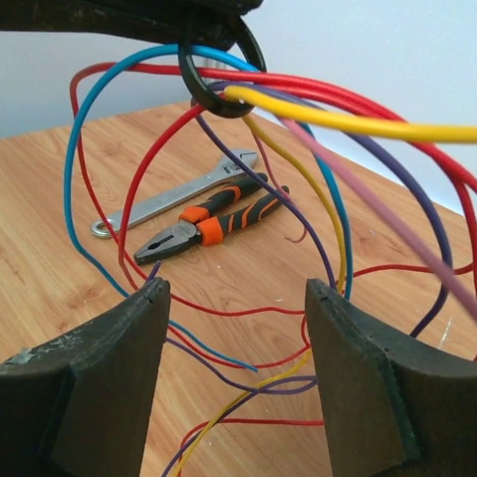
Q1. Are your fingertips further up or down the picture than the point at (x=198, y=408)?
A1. up

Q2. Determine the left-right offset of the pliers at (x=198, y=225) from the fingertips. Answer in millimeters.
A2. 33 millimeters left

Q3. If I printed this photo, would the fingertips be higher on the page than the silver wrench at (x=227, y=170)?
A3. no

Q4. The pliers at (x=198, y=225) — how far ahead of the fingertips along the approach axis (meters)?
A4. 0.169 meters

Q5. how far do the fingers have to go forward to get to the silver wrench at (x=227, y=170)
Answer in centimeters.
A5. 29.4 centimeters

